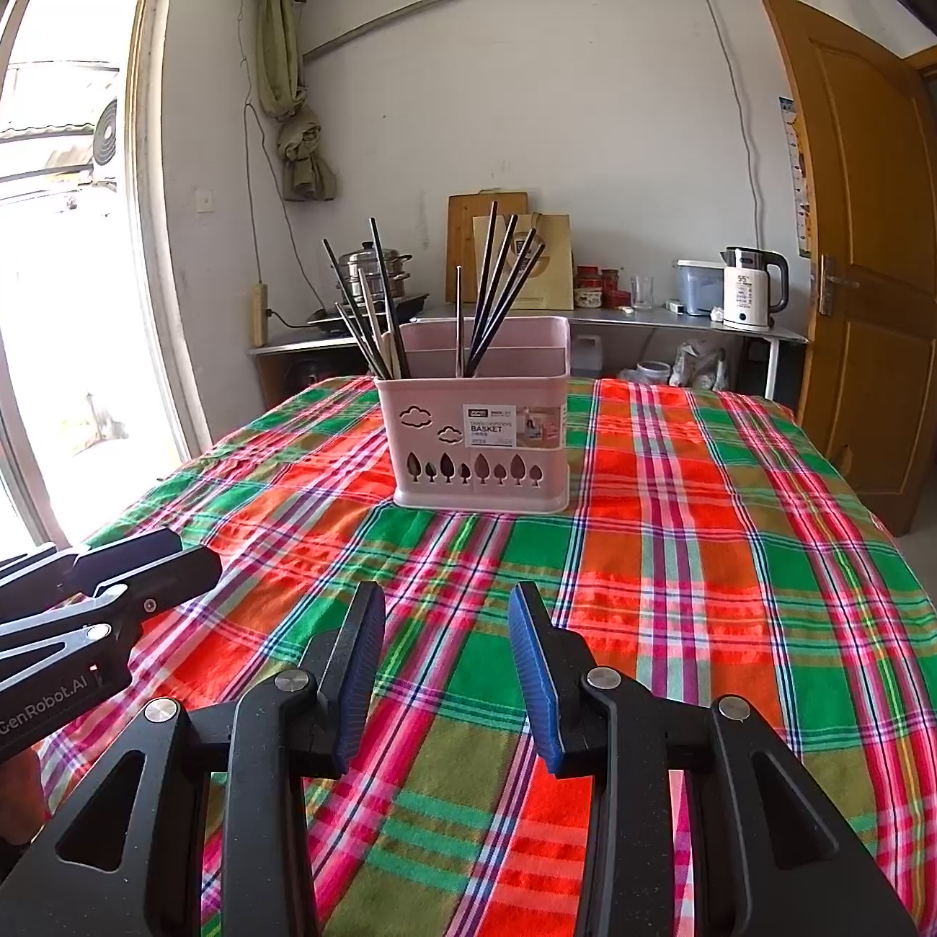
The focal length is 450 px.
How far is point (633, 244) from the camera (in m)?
1.324
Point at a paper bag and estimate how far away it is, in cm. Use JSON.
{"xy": [548, 287], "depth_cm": 128.4}
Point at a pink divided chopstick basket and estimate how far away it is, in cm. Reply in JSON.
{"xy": [483, 440], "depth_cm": 32.8}
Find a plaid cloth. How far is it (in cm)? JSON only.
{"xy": [712, 561], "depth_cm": 25.8}
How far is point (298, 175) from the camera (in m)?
1.431
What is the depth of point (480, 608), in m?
0.258
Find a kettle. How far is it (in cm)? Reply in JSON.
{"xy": [748, 307], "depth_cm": 93.2}
